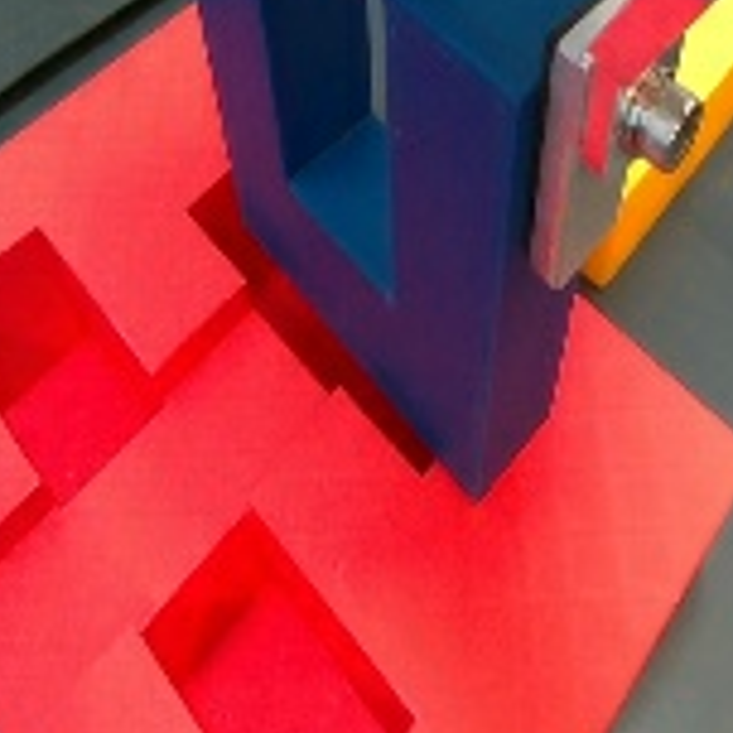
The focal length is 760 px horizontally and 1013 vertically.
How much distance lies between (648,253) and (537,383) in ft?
0.445

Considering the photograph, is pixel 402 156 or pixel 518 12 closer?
pixel 518 12

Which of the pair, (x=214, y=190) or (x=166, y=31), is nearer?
(x=214, y=190)

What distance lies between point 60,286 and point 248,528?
10.0cm

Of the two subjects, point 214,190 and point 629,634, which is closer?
point 629,634

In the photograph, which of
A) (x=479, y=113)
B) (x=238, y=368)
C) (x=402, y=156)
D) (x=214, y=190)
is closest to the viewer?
(x=479, y=113)

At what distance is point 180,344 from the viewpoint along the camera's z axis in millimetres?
222

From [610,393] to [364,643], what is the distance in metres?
0.082

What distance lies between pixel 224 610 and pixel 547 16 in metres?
0.157

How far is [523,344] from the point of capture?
0.160 metres

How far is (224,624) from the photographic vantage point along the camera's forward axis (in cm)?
22.8

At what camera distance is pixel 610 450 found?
0.639ft

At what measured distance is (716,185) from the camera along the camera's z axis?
0.987 feet

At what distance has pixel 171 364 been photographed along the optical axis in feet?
0.728

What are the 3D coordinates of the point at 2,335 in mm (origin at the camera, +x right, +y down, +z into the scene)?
(-116, -8, 255)

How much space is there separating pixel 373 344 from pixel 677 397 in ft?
0.274

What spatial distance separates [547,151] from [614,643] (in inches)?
3.77

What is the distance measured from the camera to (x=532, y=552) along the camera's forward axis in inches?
7.29

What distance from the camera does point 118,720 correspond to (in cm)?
17.8

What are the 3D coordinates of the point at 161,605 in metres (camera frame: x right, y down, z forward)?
(-0.051, 0.045, 0.199)

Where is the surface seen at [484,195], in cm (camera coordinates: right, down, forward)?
(2.1, -2.2, 13.0)

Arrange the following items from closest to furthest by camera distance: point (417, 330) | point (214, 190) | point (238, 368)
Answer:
point (417, 330), point (238, 368), point (214, 190)

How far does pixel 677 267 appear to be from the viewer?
28.4 centimetres
